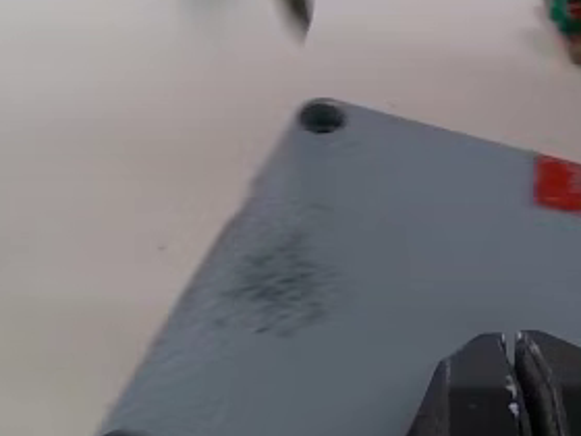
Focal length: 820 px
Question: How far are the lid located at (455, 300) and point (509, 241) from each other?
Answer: 1.3 centimetres

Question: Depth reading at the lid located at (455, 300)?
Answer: 10.7 centimetres

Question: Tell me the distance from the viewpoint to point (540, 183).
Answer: 11.9 centimetres

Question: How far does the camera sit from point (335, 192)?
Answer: 12.0 centimetres

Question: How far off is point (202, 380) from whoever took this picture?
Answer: 10.2 centimetres

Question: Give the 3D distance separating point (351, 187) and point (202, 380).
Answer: 3.6 centimetres

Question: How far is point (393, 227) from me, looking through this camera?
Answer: 11.5 centimetres

